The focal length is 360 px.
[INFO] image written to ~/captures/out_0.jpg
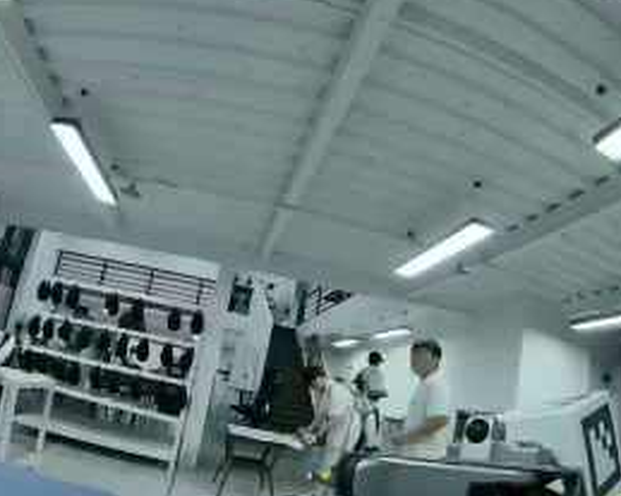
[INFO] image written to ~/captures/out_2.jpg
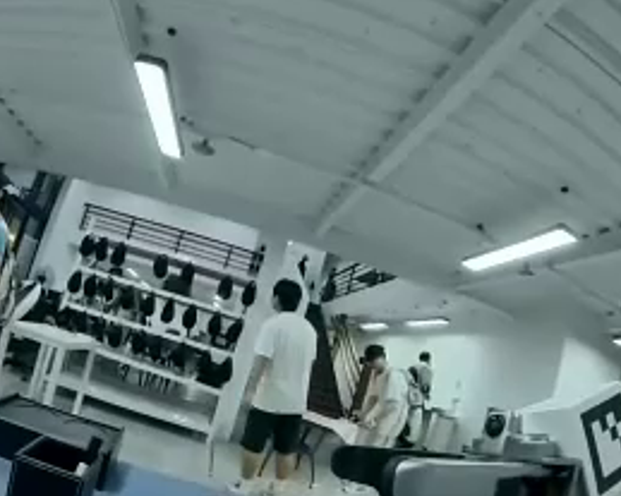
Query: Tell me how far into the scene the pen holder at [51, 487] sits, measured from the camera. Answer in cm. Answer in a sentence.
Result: Its depth is about 26 cm.
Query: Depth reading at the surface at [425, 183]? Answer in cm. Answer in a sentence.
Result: It's about 319 cm away.
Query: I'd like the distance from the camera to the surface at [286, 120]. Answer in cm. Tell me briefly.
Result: Somewhere near 287 cm.
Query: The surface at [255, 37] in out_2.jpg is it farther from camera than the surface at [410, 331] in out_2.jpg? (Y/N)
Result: N
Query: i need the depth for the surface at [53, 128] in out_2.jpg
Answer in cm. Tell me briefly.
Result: About 343 cm.
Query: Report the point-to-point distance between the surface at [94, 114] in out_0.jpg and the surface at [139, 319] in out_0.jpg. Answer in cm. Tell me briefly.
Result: Looks like 208 cm.
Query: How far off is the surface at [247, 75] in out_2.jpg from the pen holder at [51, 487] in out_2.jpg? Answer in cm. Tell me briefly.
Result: roughly 262 cm
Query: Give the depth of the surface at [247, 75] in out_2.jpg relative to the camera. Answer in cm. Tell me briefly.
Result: Around 244 cm.
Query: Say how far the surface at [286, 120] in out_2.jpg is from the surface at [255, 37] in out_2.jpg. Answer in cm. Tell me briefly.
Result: About 83 cm apart.
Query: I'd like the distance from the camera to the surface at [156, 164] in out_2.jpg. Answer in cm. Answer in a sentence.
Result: The depth is 358 cm.
